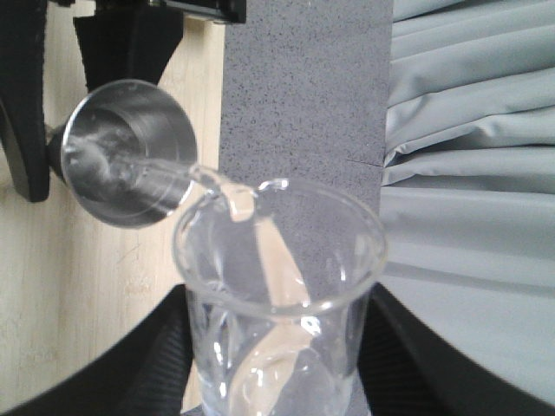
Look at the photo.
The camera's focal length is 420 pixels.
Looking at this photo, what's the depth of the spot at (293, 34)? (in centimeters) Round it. Approximately 43 centimeters.
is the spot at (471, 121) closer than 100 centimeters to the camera Yes
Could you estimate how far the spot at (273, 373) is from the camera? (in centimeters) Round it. Roughly 13 centimeters from the viewpoint.
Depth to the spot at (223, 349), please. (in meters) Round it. 0.12 meters.
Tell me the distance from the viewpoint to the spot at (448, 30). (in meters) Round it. Approximately 0.54 meters.
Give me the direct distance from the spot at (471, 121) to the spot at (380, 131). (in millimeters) About 119 millimeters, straight-line.
